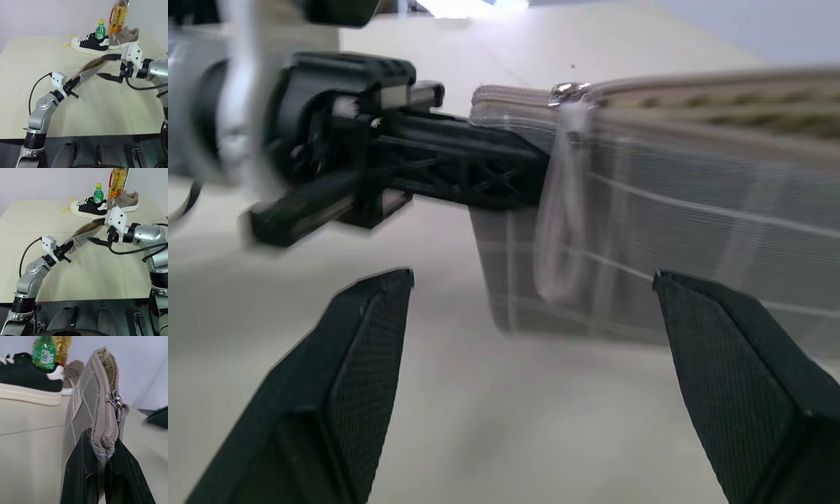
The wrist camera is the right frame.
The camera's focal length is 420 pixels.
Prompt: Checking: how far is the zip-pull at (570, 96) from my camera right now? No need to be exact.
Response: 0.13 m

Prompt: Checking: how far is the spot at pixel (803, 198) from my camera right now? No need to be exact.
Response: 0.12 m

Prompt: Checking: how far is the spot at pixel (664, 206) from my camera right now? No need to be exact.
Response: 0.13 m

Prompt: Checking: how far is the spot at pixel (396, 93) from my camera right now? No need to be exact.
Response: 0.15 m

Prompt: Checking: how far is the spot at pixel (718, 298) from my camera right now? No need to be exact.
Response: 0.08 m

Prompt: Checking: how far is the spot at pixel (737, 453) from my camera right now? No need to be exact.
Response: 0.07 m

